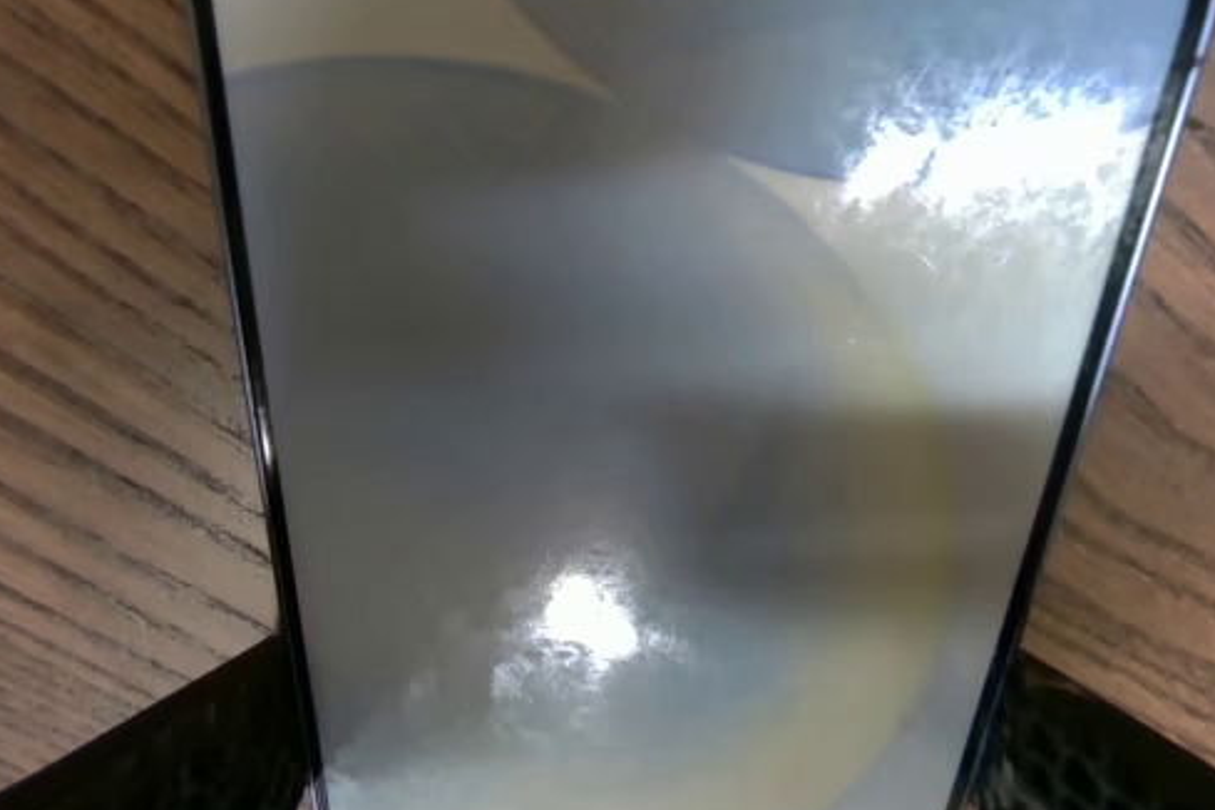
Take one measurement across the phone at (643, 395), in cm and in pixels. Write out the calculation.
Real size ~ 8.2 cm
Opposite edges: (252, 395), (1092, 395)
Apparent size = 1092 - 252 = 840 px
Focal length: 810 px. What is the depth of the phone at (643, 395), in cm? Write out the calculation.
Depth = focal length * real size / apparent size = 810 * 8.2 / 840 = 7.9 cm
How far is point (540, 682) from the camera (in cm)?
8.6
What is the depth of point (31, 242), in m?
0.075
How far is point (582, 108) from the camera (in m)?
0.065
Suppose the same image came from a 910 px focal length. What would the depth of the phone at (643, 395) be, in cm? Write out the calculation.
Depth = focal length * real size / apparent size = 910 * 8.2 / 840 = 8.9 cm
